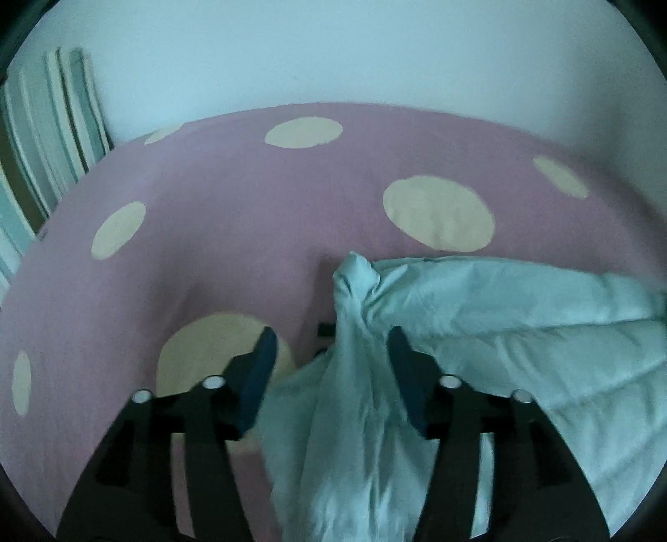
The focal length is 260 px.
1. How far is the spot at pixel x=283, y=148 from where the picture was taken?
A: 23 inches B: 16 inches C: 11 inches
C
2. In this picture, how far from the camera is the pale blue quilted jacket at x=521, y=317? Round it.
5 inches
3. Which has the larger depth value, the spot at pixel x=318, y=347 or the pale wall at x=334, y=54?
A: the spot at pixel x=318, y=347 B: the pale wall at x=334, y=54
B
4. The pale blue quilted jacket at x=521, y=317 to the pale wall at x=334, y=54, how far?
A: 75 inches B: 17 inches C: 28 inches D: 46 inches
B
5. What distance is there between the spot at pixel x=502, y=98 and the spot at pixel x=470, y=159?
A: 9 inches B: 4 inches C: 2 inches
A
